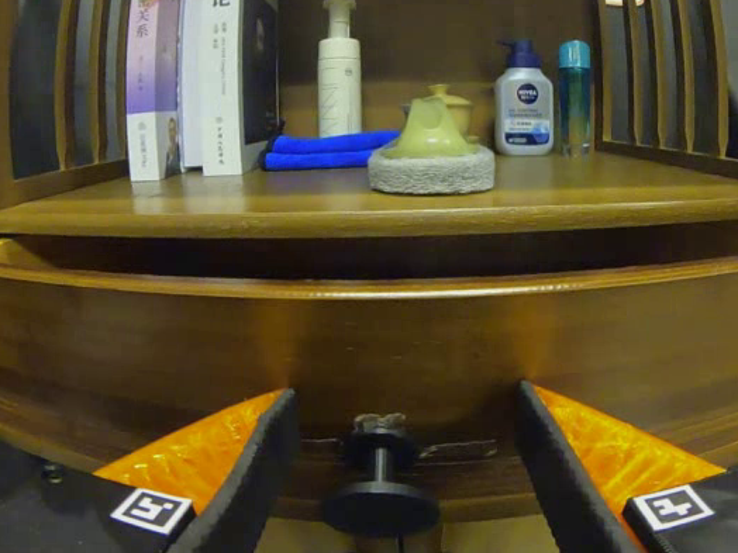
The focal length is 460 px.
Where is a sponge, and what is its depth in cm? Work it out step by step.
Pixel: (417, 176)
Edges: (368, 172), (494, 168)
Apparent span = √((494 - 368)² + (172 - 168)²) = 126 px
Real span ≈ 6.9 cm
Distance = focal length × real span / apparent span = 460 × 6.9 / 126 = 25.2 cm
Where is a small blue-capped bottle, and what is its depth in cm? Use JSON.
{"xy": [573, 52], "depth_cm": 44.5}
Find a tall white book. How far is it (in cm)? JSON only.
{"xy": [241, 130], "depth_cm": 36.2}
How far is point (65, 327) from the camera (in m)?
0.136
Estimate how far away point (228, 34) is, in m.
0.336
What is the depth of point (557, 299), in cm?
13.6
